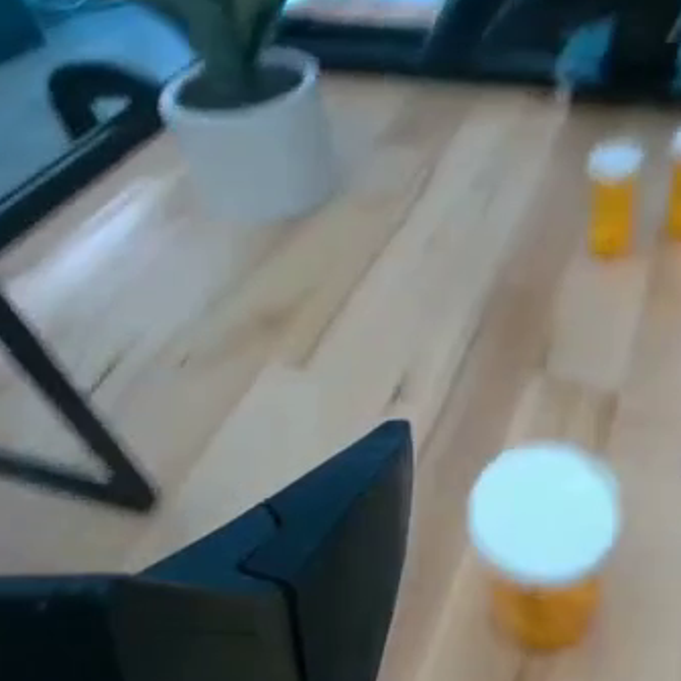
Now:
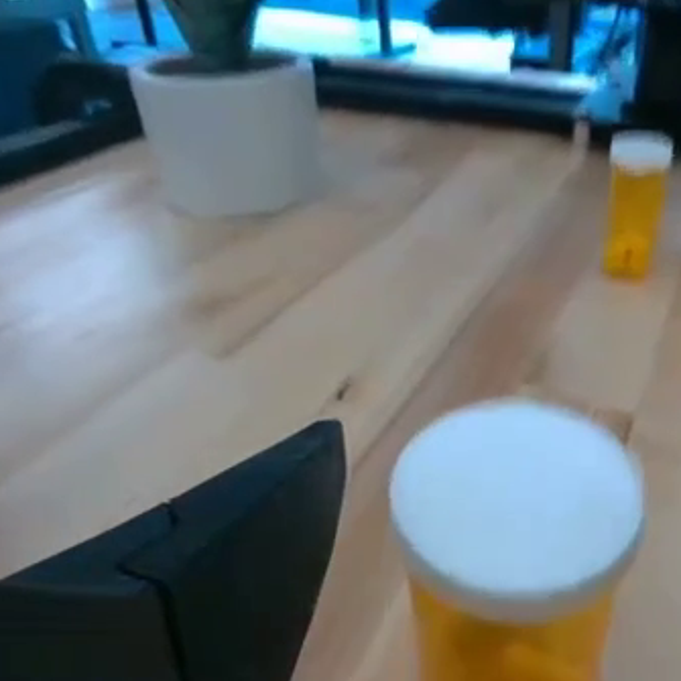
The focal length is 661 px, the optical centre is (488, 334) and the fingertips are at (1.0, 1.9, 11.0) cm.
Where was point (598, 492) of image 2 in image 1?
[587, 510]
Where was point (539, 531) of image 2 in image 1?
[555, 538]
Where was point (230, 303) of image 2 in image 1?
[291, 315]
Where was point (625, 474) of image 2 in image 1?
[604, 496]
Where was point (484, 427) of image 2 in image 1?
[518, 466]
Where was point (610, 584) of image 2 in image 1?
[598, 568]
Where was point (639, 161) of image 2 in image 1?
[613, 169]
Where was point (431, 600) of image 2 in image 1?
[494, 575]
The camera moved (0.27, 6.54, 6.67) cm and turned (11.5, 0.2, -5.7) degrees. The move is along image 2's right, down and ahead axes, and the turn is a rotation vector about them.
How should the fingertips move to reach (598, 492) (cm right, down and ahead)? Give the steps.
In image 1: (587, 510)
Lens distortion: small
With the camera's turn undone = (587, 510) rotated by (-11.5, -0.2, 5.7) degrees = (566, 672)
Parallax in y = 672 − 492 = 180 px
Pixels from centre = 672 − 334 = 338 px
Depth = (focal length × move down − pixels from centre × move ahead) / parallax = (661 × 6.54 − 338 × 6.67) / 180 = (4322.94 − 2254.46) / 180 = 2068.48 / 180 = 11.5 cm
Right of the camera = (x − centre x) × depth / focal length = (598 − 488) × 11.5 / 661 = 1.9 cm
Down from the camera = (y − centre y) × depth / focal length = (492 − 334) × 11.5 / 661 = 2.7 cm
From the fingertips = (right, down, depth) − fingertips = (1.9, 2.7, 11.5) − (1.0, 1.9, 11.0) = (0.9, 0.8, 0.5) cm
Between the fingers? maybe
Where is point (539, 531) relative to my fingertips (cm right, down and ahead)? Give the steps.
In image 1: (555, 538)
Lens distortion: small
With the camera's turn undone = (555, 538) rotated by (-11.5, -0.2, 5.7) degrees = (529, 701)
Parallax in y = 701 − 531 = 170 px
Pixels from centre = 701 − 334 = 367 px
Depth = (focal length × move down − pixels from centre × move ahead) / parallax = (661 × 6.54 − 367 × 6.67) / 170 = (4322.94 − 2447.89) / 170 = 1875.05 / 170 = 11.0 cm
Right of the camera = (x − centre x) × depth / focal length = (539 − 488) × 11.0 / 661 = 0.8 cm
Down from the camera = (y − centre y) × depth / focal length = (531 − 334) × 11.0 / 661 = 3.3 cm
From the fingertips = (right, down, depth) − fingertips = (0.8, 3.3, 11.0) − (1.0, 1.9, 11.0) = (-0.2, 1.4, 0.0) cm
Between the fingers? maybe
